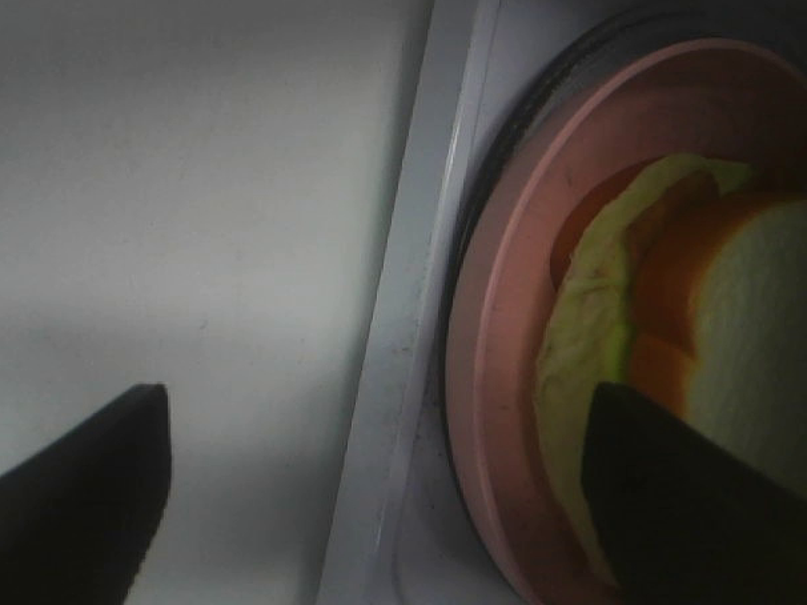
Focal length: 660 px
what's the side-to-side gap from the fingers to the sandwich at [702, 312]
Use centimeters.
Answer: right by 10.1
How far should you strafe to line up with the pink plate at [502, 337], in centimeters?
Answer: right by 4.3
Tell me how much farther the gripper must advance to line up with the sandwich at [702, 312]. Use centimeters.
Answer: 8.4
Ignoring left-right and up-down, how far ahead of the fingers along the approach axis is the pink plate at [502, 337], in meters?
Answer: 0.096
